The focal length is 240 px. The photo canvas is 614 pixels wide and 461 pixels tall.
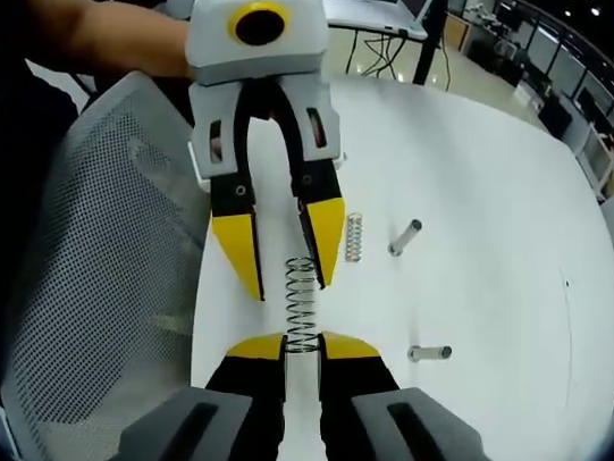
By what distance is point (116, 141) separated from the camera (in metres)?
0.162

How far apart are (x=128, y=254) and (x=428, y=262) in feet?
1.023

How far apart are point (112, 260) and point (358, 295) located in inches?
9.33

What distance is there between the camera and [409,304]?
8.73 inches

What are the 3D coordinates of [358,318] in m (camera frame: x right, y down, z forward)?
(0.049, 0.083, 0.215)

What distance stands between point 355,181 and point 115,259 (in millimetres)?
282

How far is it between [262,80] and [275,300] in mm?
185

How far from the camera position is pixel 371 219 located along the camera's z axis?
0.268 metres

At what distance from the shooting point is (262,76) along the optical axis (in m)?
0.117

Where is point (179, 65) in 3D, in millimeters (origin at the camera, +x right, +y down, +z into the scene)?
(-125, -167, 175)

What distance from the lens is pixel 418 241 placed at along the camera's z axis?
257 millimetres

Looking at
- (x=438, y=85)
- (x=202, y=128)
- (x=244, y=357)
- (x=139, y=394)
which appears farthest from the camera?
(x=438, y=85)

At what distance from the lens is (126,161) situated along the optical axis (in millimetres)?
178

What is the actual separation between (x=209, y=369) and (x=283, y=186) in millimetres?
218

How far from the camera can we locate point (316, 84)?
124mm

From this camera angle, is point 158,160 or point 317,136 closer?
point 317,136

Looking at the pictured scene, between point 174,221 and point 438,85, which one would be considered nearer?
point 174,221

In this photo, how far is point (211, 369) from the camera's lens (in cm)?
18.5

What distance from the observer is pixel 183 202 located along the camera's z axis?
258 millimetres

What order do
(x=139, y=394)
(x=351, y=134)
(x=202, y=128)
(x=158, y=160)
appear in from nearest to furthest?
(x=202, y=128) < (x=139, y=394) < (x=158, y=160) < (x=351, y=134)

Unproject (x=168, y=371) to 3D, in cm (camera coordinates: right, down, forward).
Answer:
(-14.8, 15.5, 19.7)

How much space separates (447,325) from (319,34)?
27.1cm

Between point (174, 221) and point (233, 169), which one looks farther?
point (174, 221)
